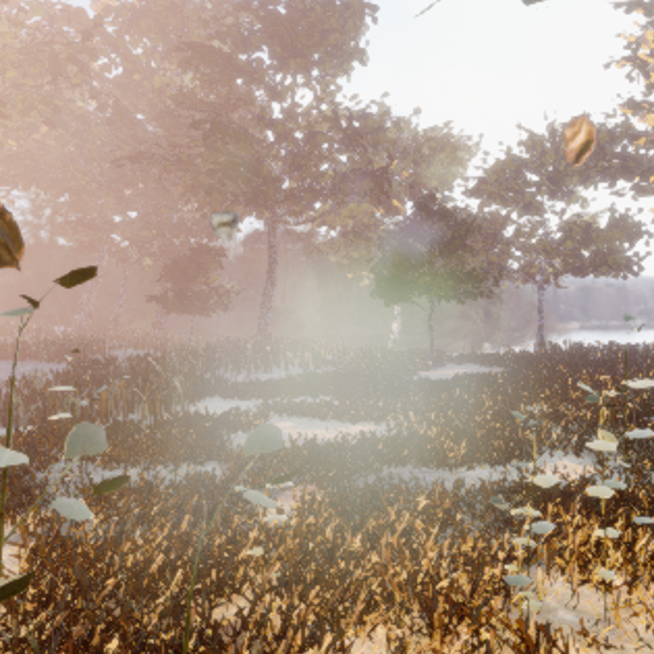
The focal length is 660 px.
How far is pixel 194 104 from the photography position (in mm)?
49813

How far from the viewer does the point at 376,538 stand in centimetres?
890

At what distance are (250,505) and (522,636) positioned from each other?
6.30 m

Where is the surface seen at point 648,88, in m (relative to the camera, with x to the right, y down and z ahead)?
(26.70, -19.67, 49.29)

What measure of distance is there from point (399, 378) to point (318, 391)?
13.1ft

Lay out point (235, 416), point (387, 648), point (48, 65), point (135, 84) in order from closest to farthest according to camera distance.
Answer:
1. point (387, 648)
2. point (235, 416)
3. point (48, 65)
4. point (135, 84)

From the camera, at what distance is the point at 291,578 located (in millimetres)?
7877

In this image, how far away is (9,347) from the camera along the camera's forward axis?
143 feet

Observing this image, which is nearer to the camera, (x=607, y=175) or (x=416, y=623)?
(x=416, y=623)

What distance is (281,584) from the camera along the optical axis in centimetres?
723

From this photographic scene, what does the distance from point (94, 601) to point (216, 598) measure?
46.5 inches

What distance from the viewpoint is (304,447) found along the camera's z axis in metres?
14.4

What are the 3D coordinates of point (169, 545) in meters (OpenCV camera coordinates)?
(-1.71, 2.37, 8.65)

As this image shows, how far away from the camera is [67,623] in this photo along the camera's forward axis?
7139 mm

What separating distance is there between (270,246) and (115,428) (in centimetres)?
3262

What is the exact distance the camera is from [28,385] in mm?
28714

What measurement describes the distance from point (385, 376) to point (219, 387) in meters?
6.83

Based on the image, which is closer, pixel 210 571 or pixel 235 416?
pixel 210 571

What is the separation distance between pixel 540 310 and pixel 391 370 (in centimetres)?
2703

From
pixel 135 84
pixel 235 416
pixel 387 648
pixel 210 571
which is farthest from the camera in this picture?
pixel 135 84

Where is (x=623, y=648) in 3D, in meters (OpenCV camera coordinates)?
(2.73, 2.84, 6.32)

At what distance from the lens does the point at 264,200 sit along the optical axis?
44.9 m

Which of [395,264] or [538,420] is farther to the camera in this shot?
[395,264]
